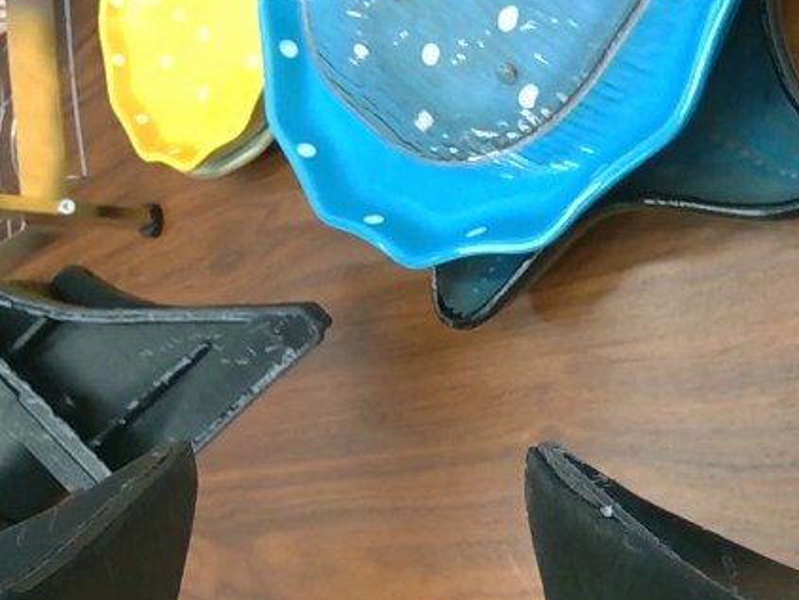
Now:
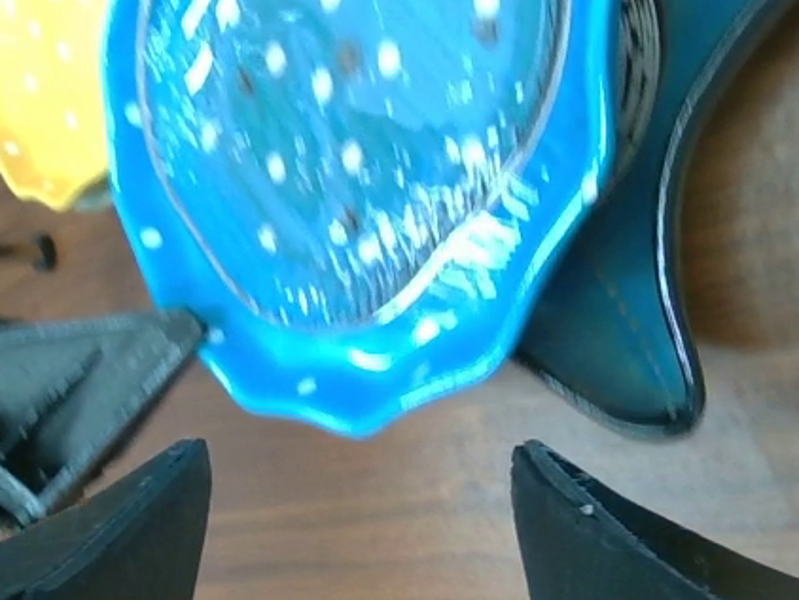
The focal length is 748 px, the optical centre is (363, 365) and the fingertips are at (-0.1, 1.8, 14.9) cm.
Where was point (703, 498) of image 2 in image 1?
[769, 441]
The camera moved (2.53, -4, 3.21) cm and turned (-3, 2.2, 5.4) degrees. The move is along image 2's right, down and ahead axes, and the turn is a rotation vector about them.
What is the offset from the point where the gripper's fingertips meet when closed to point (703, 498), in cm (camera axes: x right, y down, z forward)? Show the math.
Same point in image 1: (769, 441)
Lens distortion: small
Without the rotation = (769, 441) rotated by (3, -2.2, -5.4) degrees = (735, 364)
Disparity in y = 364 − 498 = -134 px
Pixels from centre = 364 − 365 = -1 px
Depth = (focal length × move down − pixels from centre × move ahead) ÷ disparity = (748 × (-4) − (-1) × 3.21) ÷ (-134) = (-2992 − (-3.21)) ÷ (-134) = -2988.79 ÷ (-134) = 22.3 cm
Right of the camera = (x − centre x) × depth ÷ focal length = (703 − 363) × 22.3 ÷ 748 = 10.1 cm
Down from the camera = (y − centre y) × depth ÷ focal length = (498 − 365) × 22.3 ÷ 748 = 4.0 cm
From the fingertips = (right, down, depth) − fingertips = (10.1, 4.0, 22.3) − (-0.1, 1.8, 14.9) = (10.2, 2.2, 7.4) cm
Between the fingers? no
